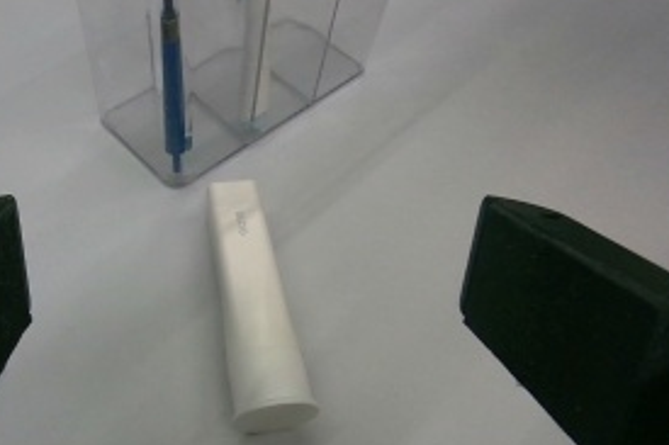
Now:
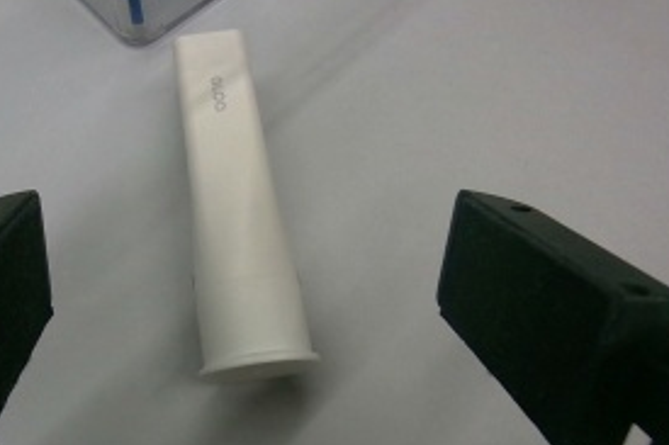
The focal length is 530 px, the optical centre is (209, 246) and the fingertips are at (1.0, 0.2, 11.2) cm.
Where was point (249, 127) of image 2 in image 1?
[265, 246]
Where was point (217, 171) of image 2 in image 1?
[244, 275]
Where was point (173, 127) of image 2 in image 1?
[204, 247]
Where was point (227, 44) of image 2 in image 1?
[246, 190]
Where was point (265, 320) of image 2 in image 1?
[282, 376]
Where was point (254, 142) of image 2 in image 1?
[269, 256]
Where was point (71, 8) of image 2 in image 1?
[126, 158]
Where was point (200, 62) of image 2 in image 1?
[228, 200]
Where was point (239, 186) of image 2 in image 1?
[259, 285]
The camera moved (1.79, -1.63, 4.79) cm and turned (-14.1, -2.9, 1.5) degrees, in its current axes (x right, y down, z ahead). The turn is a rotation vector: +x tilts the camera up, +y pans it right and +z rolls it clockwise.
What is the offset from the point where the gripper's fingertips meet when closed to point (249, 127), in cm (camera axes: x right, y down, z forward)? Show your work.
In image 1: (265, 246)
Lens distortion: small
Corrected for the turn = (265, 246) rotated by (14.1, 2.9, -1.5) degrees = (293, 110)
Parallax in x = 293 − 249 = 44 px
Pixels from centre = 293 − 209 = 84 px
Depth = (focal length × move right − pixels from centre × move ahead) / parallax = (530 × 1.79 − 84 × 4.79) / 44 = (948.7 − 402.36) / 44 = 546.34 / 44 = 12.4 cm
Right of the camera = (x − centre x) × depth / focal length = (249 − 209) × 12.4 / 530 = 0.9 cm
Down from the camera = (y − centre y) × depth / focal length = (127 − 246) × 12.4 / 530 = -2.8 cm
From the fingertips = (right, down, depth) − fingertips = (0.9, -2.8, 12.4) − (1.0, 0.2, 11.2) = (-0.1, -3.0, 1.2) cm
Would the fingertips close on that exact spot? no
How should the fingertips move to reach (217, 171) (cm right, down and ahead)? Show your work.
In image 1: (244, 275)
Lens distortion: small
Corrected for the turn = (244, 275) rotated by (14.1, 2.9, -1.5) degrees = (271, 142)
Parallax in x = 271 − 217 = 54 px
Pixels from centre = 271 − 209 = 62 px
Depth = (focal length × move right − pixels from centre × move ahead) / parallax = (530 × 1.79 − 62 × 4.79) / 54 = (948.7 − 296.98) / 54 = 651.72 / 54 = 12.1 cm
Right of the camera = (x − centre x) × depth / focal length = (217 − 209) × 12.1 / 530 = 0.2 cm
Down from the camera = (y − centre y) × depth / focal length = (171 − 246) × 12.1 / 530 = -1.7 cm
From the fingertips = (right, down, depth) − fingertips = (0.2, -1.7, 12.1) − (1.0, 0.2, 11.2) = (-0.8, -1.9, 0.9) cm
Would the fingertips close on that exact spot? maybe
